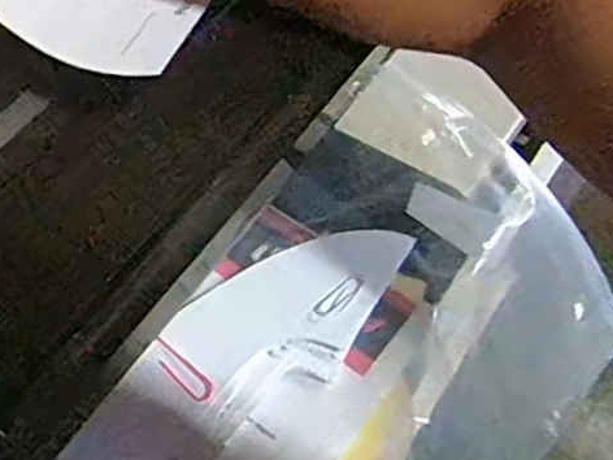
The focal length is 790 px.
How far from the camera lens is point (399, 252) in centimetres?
41.0

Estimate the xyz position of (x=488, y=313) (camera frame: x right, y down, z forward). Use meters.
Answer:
(0.094, 0.043, 0.411)

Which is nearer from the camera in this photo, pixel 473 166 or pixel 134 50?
pixel 134 50

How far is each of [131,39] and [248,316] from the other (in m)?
0.155

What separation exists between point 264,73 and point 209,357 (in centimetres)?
13.7

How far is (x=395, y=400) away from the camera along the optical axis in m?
0.374

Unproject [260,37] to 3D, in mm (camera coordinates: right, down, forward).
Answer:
(-18, -77, 314)

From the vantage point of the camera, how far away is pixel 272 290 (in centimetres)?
39.5

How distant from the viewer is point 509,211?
43.3 centimetres

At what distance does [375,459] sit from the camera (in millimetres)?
360

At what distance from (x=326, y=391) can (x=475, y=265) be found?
10.6cm

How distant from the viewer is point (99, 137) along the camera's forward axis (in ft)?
1.080

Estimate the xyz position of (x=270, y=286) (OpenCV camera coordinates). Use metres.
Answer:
(-0.018, 0.029, 0.397)

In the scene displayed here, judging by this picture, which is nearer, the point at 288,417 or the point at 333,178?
the point at 288,417

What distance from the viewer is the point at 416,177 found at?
43.9 cm

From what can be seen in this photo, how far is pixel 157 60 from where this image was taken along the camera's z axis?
0.280 m

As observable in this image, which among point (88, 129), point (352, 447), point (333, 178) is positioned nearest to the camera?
point (88, 129)

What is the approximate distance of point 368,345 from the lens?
1.261 feet

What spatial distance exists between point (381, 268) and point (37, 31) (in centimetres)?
20.4

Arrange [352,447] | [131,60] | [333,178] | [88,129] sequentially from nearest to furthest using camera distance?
[131,60] → [88,129] → [352,447] → [333,178]

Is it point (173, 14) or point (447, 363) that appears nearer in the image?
point (173, 14)

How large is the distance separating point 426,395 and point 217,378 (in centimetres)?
10.0

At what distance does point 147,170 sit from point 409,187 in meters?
0.157
